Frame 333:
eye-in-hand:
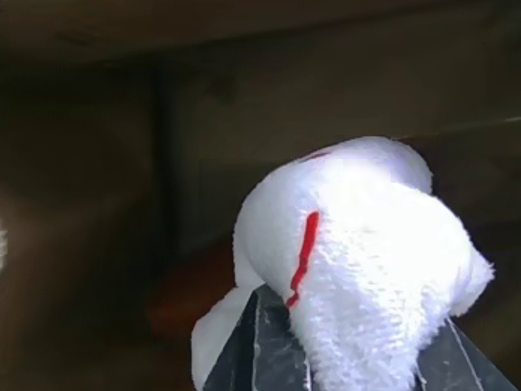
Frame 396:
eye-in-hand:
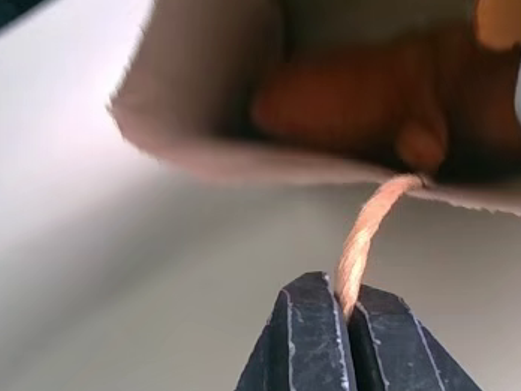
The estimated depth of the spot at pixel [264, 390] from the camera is 6.6cm.
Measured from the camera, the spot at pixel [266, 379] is 6.7cm away.
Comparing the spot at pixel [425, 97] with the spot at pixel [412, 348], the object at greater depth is the spot at pixel [425, 97].
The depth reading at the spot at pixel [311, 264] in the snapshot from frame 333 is 7.3cm.
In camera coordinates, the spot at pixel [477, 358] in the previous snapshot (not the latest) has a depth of 6.6cm.
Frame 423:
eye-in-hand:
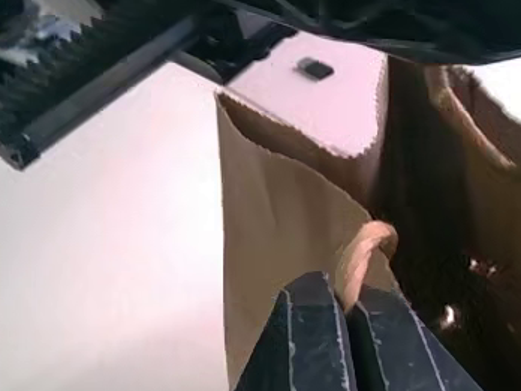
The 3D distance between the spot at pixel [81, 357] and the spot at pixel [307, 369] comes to 24.1cm.
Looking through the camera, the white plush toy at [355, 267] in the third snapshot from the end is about 7.1cm away.
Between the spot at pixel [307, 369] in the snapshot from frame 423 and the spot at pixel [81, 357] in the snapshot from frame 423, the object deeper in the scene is the spot at pixel [81, 357] in the snapshot from frame 423.
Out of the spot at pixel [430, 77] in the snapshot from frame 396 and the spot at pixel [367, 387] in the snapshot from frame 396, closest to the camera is the spot at pixel [367, 387] in the snapshot from frame 396.
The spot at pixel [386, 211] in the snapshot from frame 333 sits 7.9cm from the camera.
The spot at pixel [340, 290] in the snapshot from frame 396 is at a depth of 8.2cm.
